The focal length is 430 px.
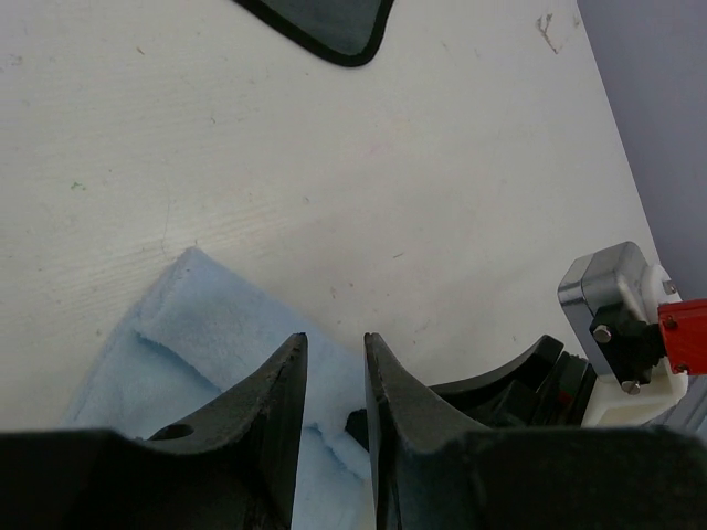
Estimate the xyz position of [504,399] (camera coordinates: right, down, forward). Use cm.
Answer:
(5.8, 5.3, 17.5)

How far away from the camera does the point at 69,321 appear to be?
0.698 ft

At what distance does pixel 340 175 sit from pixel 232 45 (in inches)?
4.29

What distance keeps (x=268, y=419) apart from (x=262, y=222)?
20.6 cm

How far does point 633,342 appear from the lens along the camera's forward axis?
0.140 metres

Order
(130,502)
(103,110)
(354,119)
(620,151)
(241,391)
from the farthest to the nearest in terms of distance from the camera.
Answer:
(620,151) > (354,119) > (103,110) > (241,391) > (130,502)

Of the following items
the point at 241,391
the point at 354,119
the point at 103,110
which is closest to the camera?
the point at 241,391

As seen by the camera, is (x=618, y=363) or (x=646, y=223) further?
(x=646, y=223)

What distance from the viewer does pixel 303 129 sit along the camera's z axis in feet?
0.977

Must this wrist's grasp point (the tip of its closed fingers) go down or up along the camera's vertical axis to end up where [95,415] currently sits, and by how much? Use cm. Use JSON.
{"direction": "down", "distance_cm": 4.8}

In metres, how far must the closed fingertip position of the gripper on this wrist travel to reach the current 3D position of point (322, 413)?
0.111

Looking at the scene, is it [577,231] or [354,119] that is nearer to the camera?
[354,119]

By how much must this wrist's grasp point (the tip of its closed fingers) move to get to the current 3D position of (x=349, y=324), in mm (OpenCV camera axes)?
(1, 14, 148)

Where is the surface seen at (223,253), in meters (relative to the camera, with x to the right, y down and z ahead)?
(-0.082, -0.009, 0.258)

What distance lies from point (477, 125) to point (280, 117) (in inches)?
7.71

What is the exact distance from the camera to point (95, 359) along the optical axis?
217mm

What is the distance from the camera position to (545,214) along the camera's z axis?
0.431 meters

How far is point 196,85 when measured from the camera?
26.3 centimetres

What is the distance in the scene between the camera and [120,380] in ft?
0.695

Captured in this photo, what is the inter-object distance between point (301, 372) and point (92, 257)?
6.23 inches

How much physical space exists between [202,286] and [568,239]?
37.2cm

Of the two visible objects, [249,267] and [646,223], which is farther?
[646,223]

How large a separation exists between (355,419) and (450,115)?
267 millimetres

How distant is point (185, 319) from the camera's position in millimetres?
220

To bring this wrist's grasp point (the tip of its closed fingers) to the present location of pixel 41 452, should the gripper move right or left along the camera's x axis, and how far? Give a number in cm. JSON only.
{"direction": "left", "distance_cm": 1.6}

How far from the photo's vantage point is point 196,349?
0.217 metres

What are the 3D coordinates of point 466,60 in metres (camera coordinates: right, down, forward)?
(0.099, -0.195, 0.400)
